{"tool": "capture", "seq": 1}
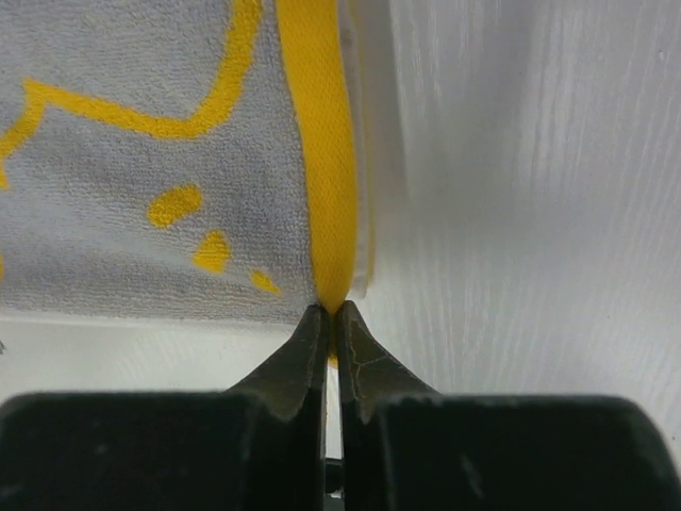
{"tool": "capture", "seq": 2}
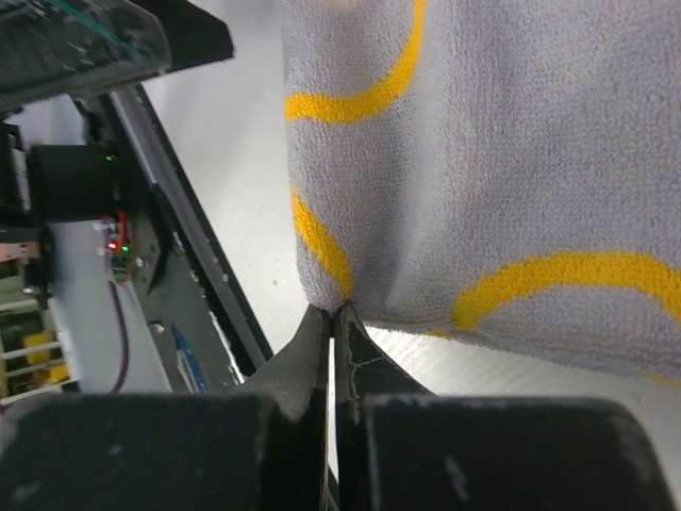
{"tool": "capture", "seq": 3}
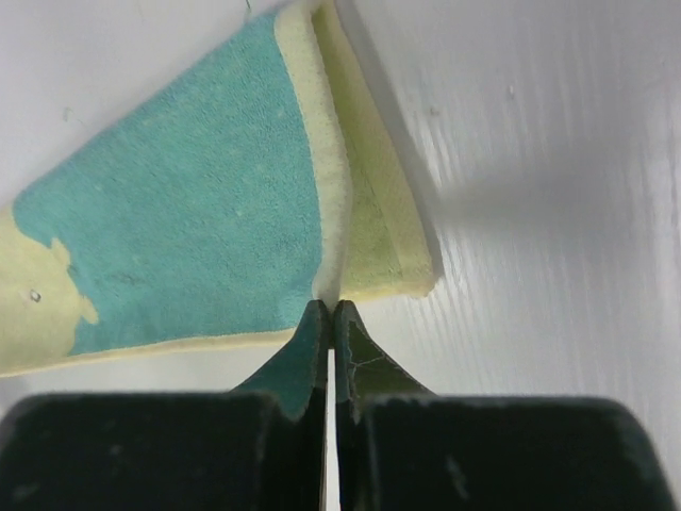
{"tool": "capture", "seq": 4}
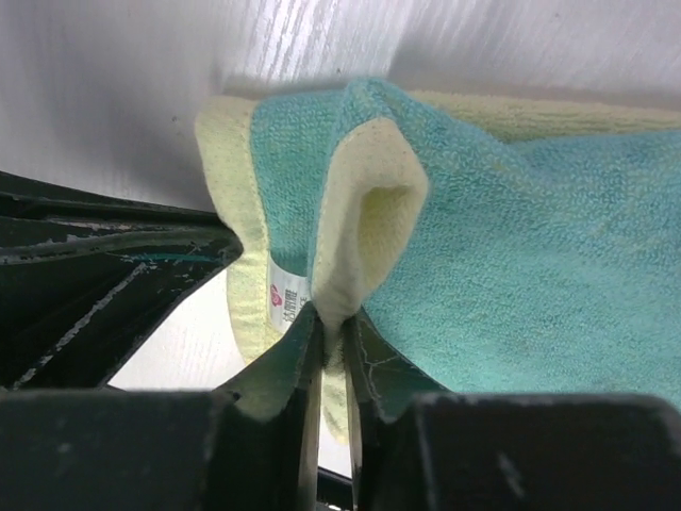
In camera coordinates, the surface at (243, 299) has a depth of 17.5 cm.
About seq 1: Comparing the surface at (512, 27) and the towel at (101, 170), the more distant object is the towel at (101, 170).
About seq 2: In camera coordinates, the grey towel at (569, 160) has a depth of 11.4 cm.
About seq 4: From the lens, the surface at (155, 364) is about 24.6 cm away.
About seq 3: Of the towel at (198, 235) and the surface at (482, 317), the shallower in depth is the surface at (482, 317).
